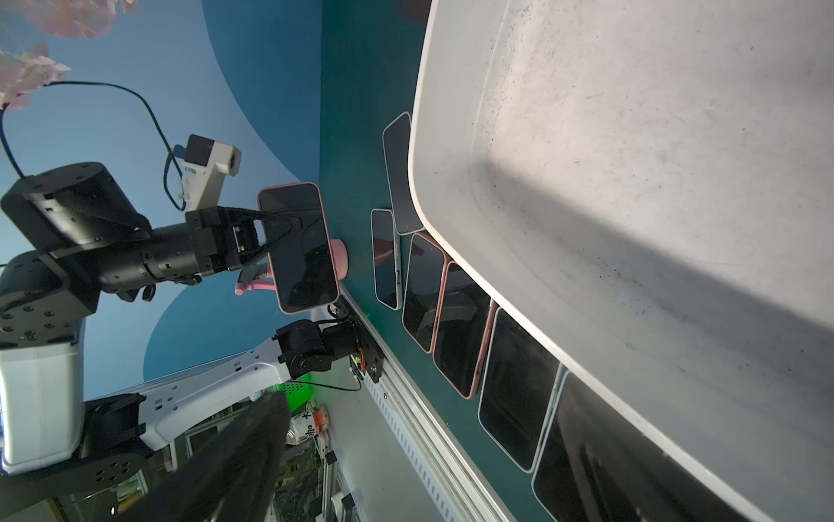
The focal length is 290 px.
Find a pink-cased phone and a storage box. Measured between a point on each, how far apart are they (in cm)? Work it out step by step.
Pink-cased phone: pixel (300, 246), depth ≈ 35.0 cm
Storage box: pixel (433, 181), depth ≈ 28.0 cm
Difference in the image plane ≈ 16.6 cm
Depth difference = 35.0 - 28.0 = 7.0 cm
Straight-line distance = √(difference in the image plane² + depth difference²) = √(16.6² + 7.0²) = 18.0 cm
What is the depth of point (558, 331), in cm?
18.5
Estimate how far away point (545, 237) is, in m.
0.256
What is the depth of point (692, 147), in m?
0.175
